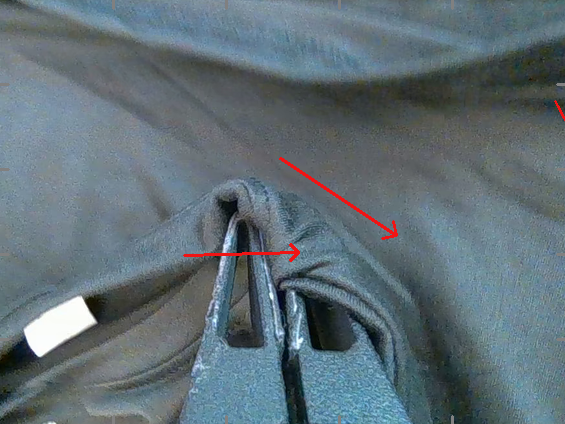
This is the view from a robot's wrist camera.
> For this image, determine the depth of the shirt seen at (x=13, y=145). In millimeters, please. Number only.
170
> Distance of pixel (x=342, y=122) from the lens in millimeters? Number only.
143
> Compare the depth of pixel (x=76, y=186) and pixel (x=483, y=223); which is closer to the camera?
pixel (x=483, y=223)
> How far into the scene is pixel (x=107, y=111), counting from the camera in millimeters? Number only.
171
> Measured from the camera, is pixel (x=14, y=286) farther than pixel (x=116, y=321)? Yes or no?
Yes.
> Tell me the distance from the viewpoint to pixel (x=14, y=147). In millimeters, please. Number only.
170
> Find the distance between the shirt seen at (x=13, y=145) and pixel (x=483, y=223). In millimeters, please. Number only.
184
